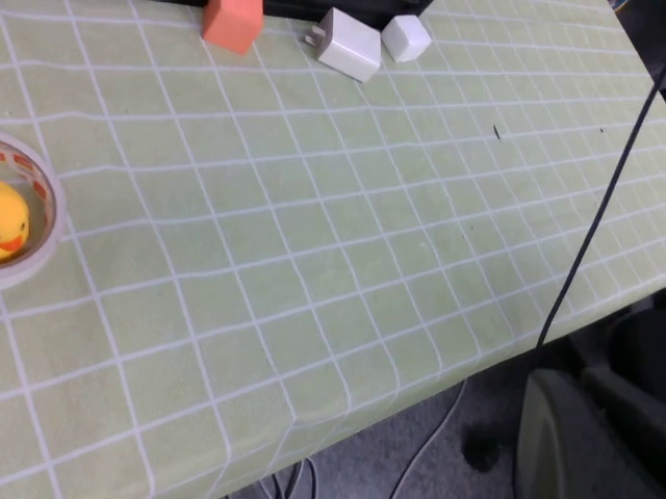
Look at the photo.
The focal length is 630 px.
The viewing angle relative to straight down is 43°.
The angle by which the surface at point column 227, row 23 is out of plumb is 2°.
